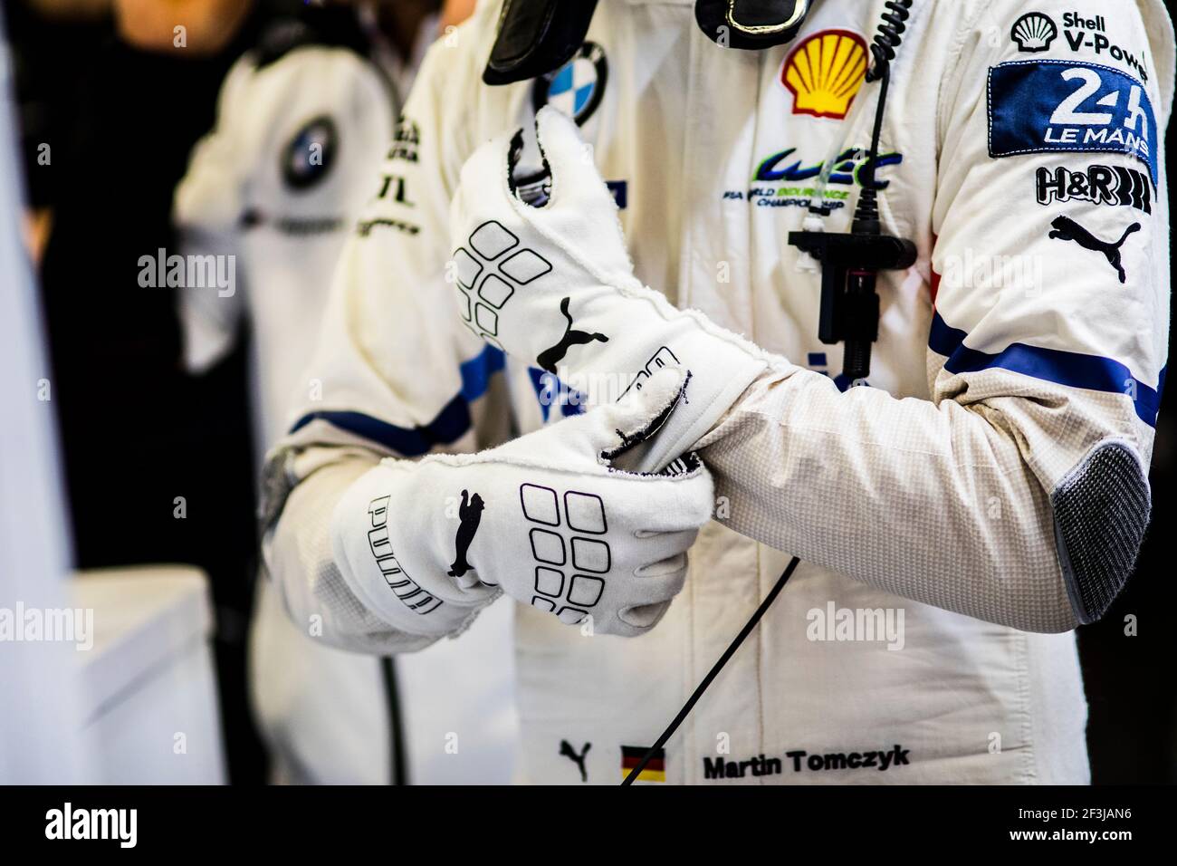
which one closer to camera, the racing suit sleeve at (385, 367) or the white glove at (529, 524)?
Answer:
the white glove
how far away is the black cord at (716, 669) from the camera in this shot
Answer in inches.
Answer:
41.1 inches
